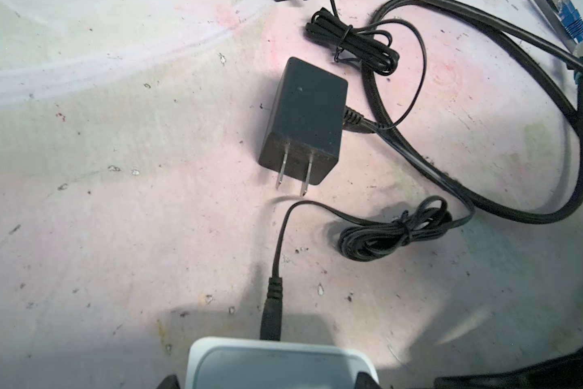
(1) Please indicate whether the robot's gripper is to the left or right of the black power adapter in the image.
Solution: Left.
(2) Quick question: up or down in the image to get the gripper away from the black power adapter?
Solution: Down.
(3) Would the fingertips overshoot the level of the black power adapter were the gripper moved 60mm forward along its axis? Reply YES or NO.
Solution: NO.
